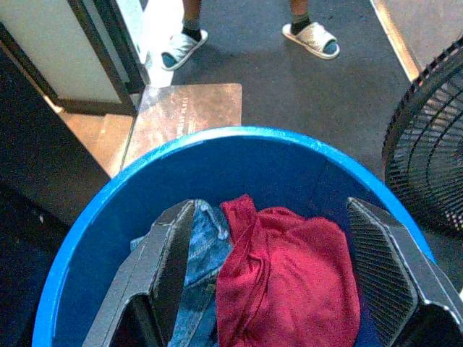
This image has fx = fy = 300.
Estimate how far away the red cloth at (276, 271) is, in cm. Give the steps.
Actual size ≈ 14.3 cm
Edges: (221, 271), (351, 271)
Apparent size = 351 - 221 = 130 px
Distance from the camera = focal length * actual size / apparent size = 300 * 14.3 / 130 = 33.0 cm
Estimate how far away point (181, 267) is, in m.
0.095
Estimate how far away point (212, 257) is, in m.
0.335
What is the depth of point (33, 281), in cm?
23.9
